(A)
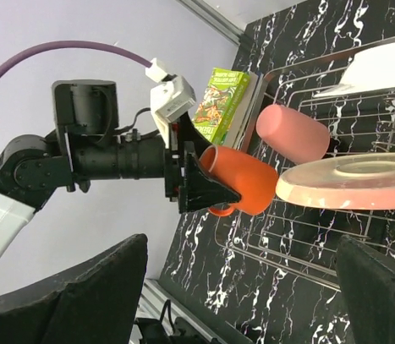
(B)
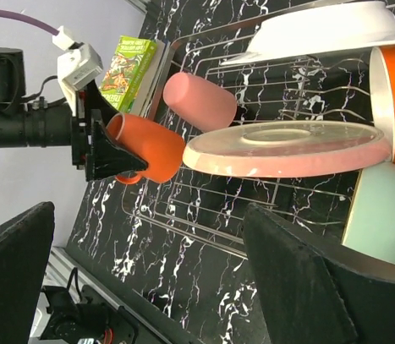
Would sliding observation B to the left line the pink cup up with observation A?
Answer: no
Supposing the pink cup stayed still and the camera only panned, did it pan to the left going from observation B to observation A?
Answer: yes
